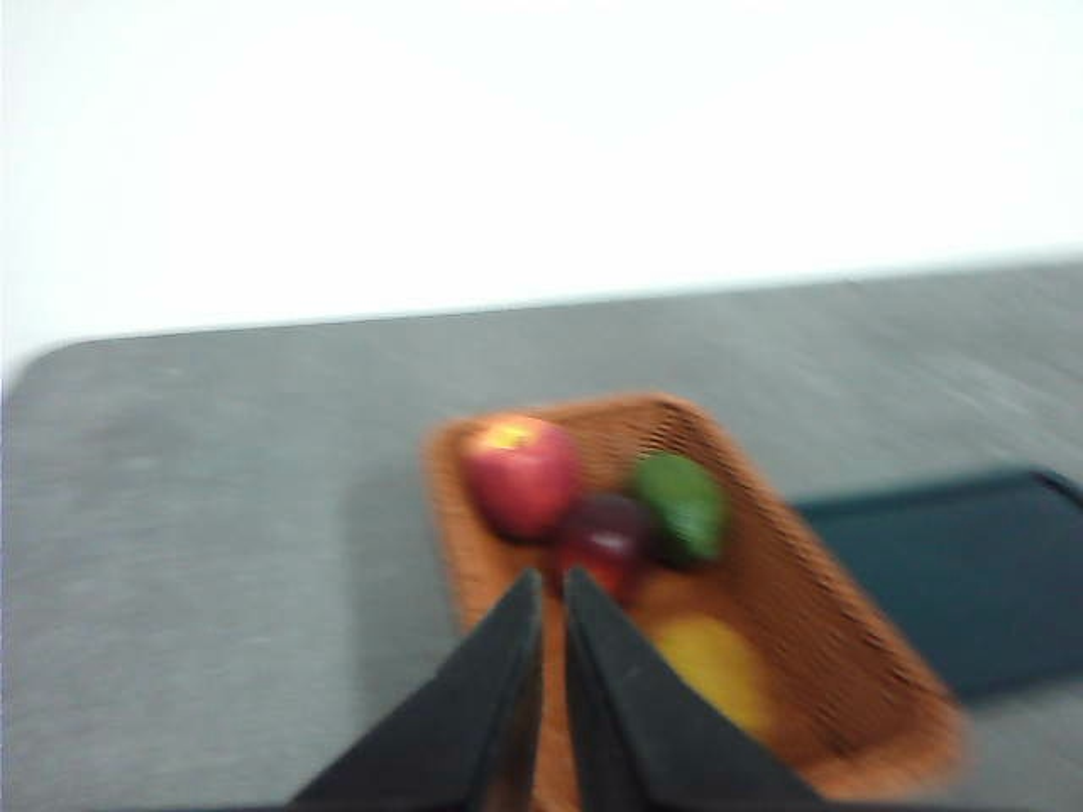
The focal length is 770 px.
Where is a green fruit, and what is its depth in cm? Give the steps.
Location: (674, 486)
Edge pixels: (663, 454), (706, 561)
Size in pixels = sqrt((706 - 663)^2 + (561 - 454)^2) = 115 px
True size: about 7.3 cm
Distance = focal length * true size / size in pixels = 770 * 7.3 / 115 = 48.9 cm
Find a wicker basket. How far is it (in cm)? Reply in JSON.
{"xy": [870, 723], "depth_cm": 35.6}
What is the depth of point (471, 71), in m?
0.69
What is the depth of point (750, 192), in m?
0.82
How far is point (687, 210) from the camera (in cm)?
81.2
